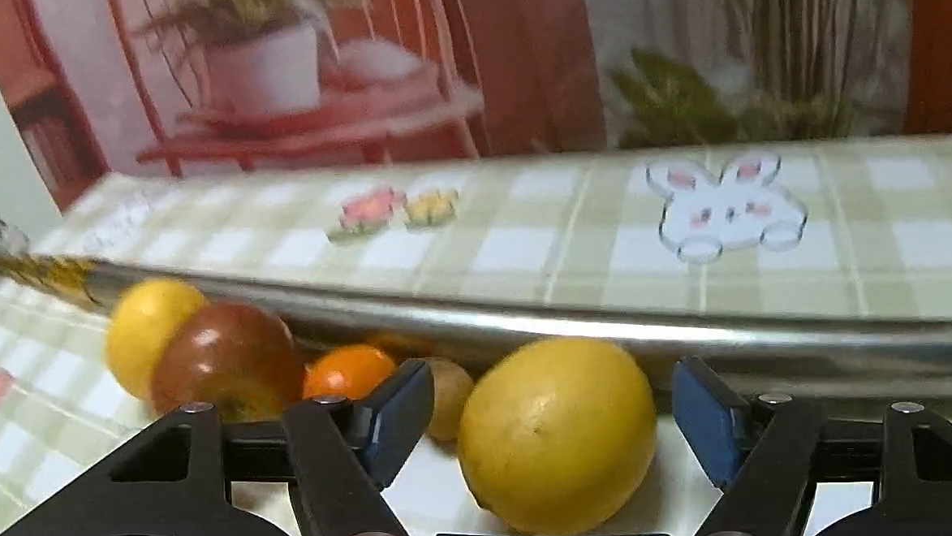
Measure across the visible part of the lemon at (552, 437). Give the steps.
Physical size: about 5.4 cm
Edge pixels: (458, 437), (655, 437)
Size in pixels = 655 - 458 = 197 px
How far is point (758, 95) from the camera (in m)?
0.511
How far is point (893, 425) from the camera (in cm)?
8.1
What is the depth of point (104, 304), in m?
0.304
